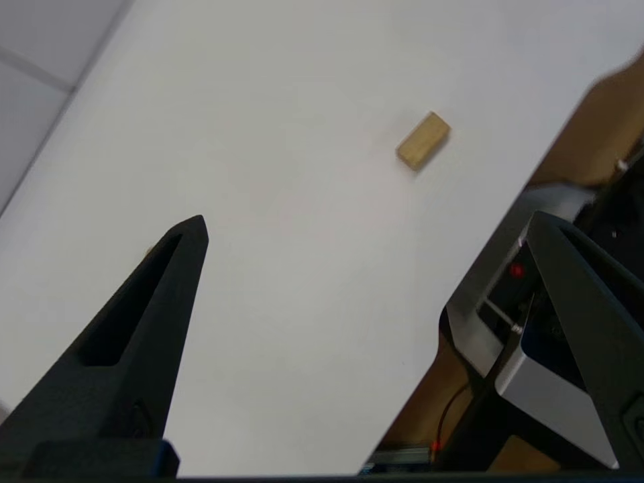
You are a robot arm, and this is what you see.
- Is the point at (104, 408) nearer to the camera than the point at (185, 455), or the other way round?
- The point at (104, 408)
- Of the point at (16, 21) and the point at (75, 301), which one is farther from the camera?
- The point at (75, 301)
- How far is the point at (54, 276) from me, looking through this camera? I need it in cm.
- 59.8 centimeters
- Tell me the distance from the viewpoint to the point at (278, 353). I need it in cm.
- 53.2 centimeters
